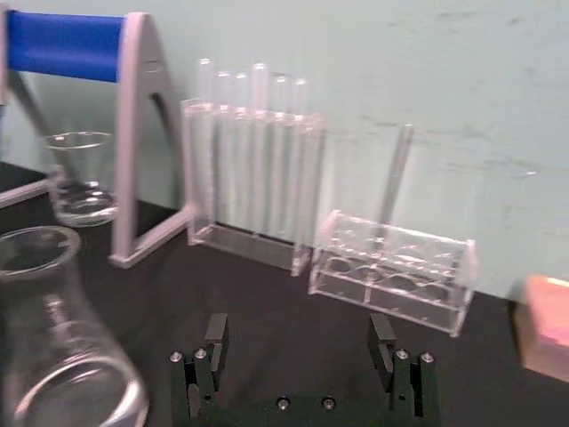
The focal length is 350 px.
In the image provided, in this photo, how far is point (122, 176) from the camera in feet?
1.279

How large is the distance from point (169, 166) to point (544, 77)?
0.467 meters

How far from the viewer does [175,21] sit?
0.436 metres

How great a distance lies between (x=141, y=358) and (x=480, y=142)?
15.04 inches

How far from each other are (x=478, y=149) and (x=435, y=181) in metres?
0.054

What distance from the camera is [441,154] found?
0.370 m

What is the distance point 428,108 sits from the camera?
14.08 inches

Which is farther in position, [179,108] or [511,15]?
[179,108]

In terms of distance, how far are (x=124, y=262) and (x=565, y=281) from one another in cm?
48.8

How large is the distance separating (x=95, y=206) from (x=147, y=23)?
261 mm

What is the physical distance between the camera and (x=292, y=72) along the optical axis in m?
0.401

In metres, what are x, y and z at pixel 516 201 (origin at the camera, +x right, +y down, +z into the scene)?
(0.241, -0.013, 0.358)

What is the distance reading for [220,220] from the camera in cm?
52.5

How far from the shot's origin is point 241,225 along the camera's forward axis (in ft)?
1.695

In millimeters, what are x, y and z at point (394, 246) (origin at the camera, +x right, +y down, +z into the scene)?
(134, 40, 419)

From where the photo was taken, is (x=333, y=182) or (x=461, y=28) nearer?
(x=461, y=28)

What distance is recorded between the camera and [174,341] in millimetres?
323

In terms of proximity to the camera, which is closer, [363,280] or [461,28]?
[461,28]

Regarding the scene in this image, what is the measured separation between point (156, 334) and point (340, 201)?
258 millimetres

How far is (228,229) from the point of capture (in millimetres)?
500

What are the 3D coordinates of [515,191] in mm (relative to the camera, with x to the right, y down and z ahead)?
(238, -23, 355)
